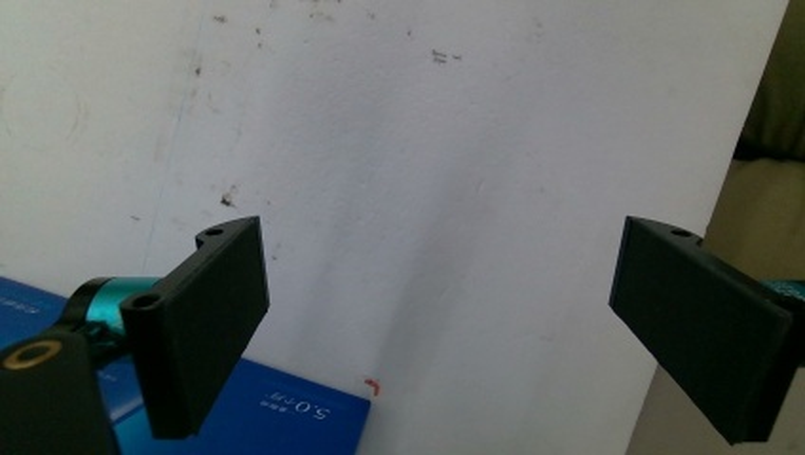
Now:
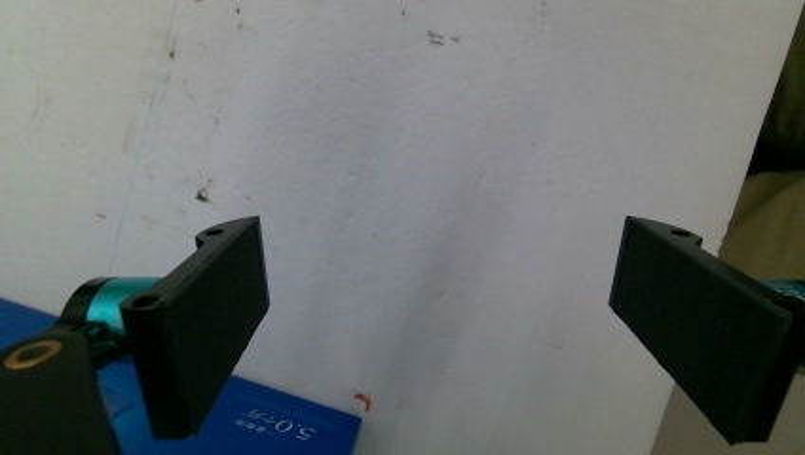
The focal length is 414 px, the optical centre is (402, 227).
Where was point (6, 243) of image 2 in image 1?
[52, 242]
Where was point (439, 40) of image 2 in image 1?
[442, 59]
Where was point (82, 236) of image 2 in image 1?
[119, 236]
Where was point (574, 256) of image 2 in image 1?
[564, 257]
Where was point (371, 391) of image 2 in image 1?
[379, 377]
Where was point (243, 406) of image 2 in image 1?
[266, 389]
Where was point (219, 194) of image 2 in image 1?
[241, 199]
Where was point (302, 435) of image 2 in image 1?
[319, 415]
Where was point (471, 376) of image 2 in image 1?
[470, 364]
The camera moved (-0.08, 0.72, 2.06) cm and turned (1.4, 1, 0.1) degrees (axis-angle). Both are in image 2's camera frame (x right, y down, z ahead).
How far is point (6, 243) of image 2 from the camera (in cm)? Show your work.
Same point in image 1: (52, 242)
Lens distortion: small
With the camera's turn undone = (52, 242) rotated by (-1.4, -1, -0.1) degrees = (39, 253)
Parallax in x = 39 - 6 = 33 px
Pixels from centre = 39 - 402 = -363 px
Depth = (focal length · move right - pixels from centre · move ahead) / parallax = (414 · (-0.08) - (-363) · 2.06) / 33 = (-33.12 - (-747.78)) / 33 = 714.66 / 33 = 21.7 cm
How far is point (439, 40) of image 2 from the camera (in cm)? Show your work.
Same point in image 1: (442, 59)
Lens distortion: small
With the camera's turn undone = (442, 59) rotated by (-1.4, -1, -0.1) degrees = (434, 71)
Parallax in y = 71 - 40 = 31 px
Pixels from centre = 71 - 227 = -156 px
Depth = (focal length · move down - pixels from centre · move ahead) / parallax = (414 · 0.72 - (-156) · 2.06) / 31 = (298.08 - (-321.36)) / 31 = 619.44 / 31 = 20.0 cm
